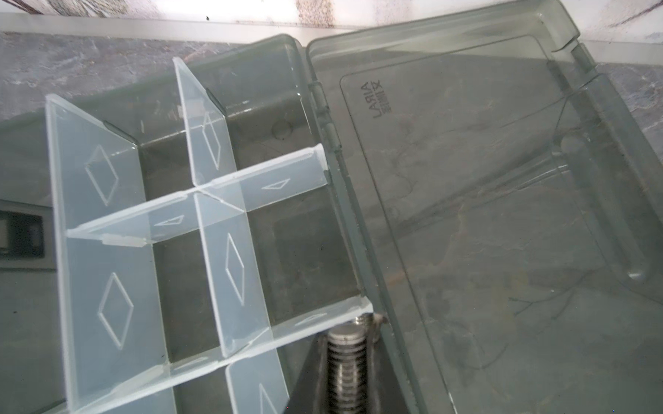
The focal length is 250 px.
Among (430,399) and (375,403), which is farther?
(430,399)

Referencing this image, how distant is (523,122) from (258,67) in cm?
18.7

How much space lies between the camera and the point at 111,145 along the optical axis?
0.16m

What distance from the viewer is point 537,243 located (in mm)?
160

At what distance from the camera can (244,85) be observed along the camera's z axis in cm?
16.4

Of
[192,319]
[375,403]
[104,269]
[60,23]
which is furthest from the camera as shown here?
[60,23]

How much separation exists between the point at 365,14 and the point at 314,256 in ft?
0.66

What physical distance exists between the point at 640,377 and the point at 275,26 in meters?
0.36

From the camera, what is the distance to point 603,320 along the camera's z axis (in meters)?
0.15

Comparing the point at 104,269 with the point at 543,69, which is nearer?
the point at 104,269

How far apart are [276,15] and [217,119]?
4.99 inches

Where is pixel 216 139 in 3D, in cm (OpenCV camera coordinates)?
(-6.9, -3.8, 15.6)

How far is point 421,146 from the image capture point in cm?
17.7

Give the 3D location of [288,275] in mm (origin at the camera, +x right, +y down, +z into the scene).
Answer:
(-27, 41, 163)

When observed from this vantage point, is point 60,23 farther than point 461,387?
Yes

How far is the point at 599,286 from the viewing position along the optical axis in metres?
0.15

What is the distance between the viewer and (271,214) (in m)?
0.17

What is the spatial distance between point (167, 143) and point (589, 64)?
0.31 meters

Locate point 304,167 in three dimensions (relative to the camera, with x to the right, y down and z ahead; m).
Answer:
(-0.014, -0.020, 0.134)

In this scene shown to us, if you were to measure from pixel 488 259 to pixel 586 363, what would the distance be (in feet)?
0.26

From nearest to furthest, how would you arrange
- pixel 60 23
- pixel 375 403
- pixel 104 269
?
pixel 375 403 < pixel 104 269 < pixel 60 23

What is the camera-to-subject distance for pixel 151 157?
0.609ft

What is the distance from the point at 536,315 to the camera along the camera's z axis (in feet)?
0.50
